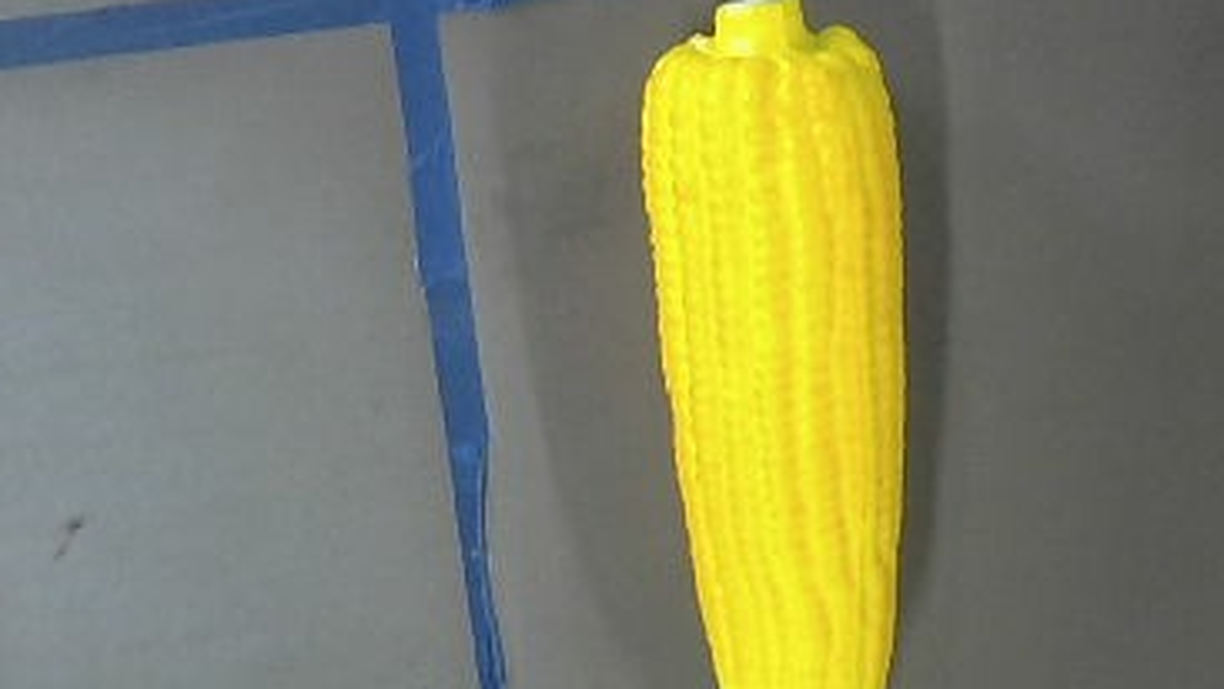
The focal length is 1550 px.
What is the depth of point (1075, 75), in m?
0.33
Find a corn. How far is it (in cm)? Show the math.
Position in the image: (770, 175)
Edge pixels: (675, 423), (905, 400)
Size in pixels = √((905 - 675)² + (423 - 400)²) = 231 px
Physical size ≈ 4.7 cm
Depth = focal length · physical size / size in pixels = 1550 · 4.7 / 231 = 31.5 cm
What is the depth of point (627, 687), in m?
0.37
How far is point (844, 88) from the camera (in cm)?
29.4
